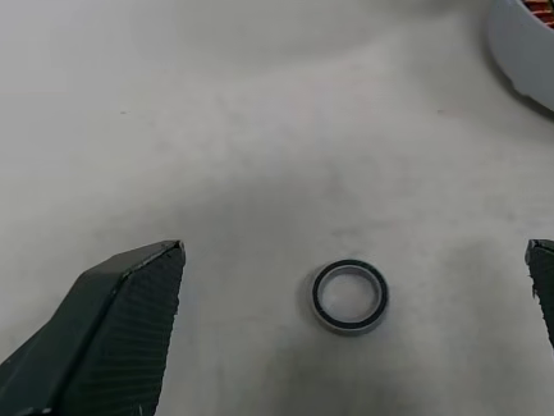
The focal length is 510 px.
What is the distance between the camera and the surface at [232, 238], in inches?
Approximately 5.4 inches.
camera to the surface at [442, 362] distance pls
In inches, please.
Roughly 4.4 inches from the viewpoint.
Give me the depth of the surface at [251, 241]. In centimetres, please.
Close to 13.7 centimetres.
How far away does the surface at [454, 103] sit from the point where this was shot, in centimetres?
I'd say 15.6 centimetres.
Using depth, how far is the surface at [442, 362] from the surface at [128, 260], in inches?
That's roughly 2.8 inches.
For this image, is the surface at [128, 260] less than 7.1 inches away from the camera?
Yes
